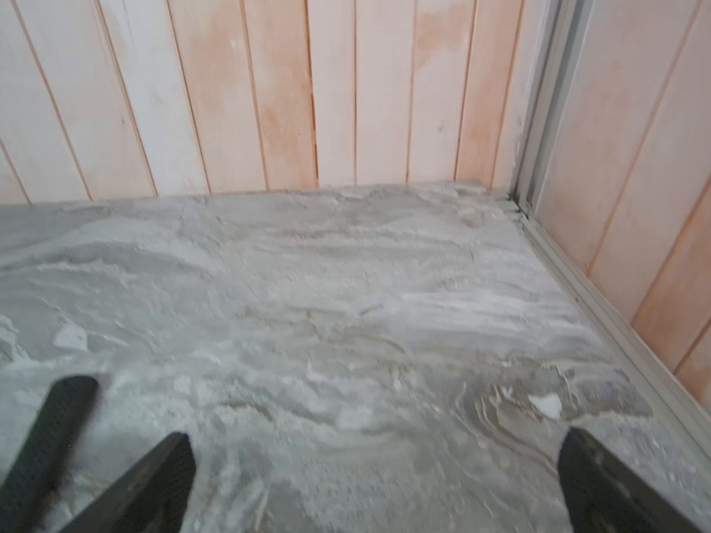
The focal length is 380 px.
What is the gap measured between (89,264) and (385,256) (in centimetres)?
29.7

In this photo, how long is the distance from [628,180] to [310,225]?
324 millimetres

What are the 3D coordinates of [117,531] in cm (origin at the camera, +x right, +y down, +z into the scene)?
(-4.3, 4.5, 7.6)

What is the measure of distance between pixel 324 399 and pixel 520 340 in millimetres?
162

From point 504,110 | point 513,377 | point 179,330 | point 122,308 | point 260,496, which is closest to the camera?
point 260,496

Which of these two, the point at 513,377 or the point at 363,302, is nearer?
the point at 513,377

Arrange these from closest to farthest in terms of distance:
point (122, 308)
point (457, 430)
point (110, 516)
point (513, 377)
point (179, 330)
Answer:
1. point (110, 516)
2. point (457, 430)
3. point (513, 377)
4. point (179, 330)
5. point (122, 308)

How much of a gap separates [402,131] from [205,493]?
1.305 feet

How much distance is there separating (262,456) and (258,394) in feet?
0.140

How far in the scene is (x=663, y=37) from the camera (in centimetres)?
28.1

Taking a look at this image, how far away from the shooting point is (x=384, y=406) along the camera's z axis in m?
0.268

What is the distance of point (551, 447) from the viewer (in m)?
0.241

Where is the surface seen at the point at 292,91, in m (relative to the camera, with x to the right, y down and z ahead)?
(-0.074, -0.194, 0.441)

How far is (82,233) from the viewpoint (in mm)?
442

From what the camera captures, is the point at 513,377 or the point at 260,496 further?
the point at 513,377

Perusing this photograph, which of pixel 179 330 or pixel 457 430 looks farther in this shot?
pixel 179 330

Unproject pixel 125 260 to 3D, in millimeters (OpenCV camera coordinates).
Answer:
(-231, -8, 401)

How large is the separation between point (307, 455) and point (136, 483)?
6.97 inches

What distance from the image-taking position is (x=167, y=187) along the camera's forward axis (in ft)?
1.633

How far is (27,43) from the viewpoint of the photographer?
400mm

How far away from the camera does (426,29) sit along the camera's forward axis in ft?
1.335

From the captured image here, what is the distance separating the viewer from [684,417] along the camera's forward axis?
10.30 inches

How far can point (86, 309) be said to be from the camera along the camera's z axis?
350 millimetres
